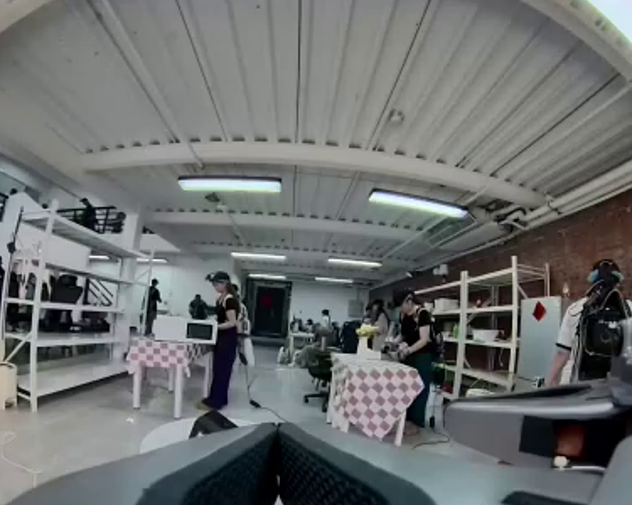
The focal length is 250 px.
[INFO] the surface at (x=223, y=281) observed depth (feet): 8.8
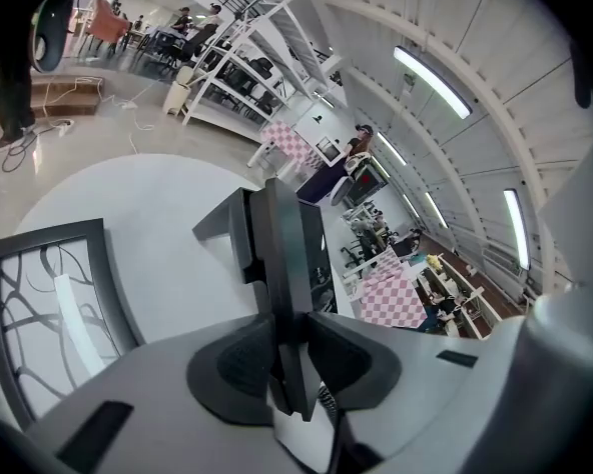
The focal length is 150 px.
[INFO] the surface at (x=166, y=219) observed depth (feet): 0.4
